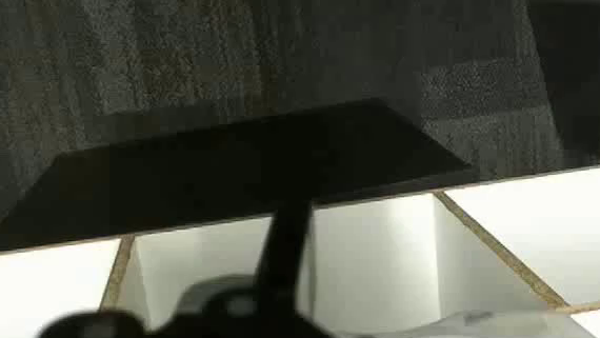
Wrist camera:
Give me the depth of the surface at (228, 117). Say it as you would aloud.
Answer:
forty-eight inches
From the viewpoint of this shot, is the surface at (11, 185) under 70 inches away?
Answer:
yes
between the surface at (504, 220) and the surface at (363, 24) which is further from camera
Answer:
the surface at (363, 24)
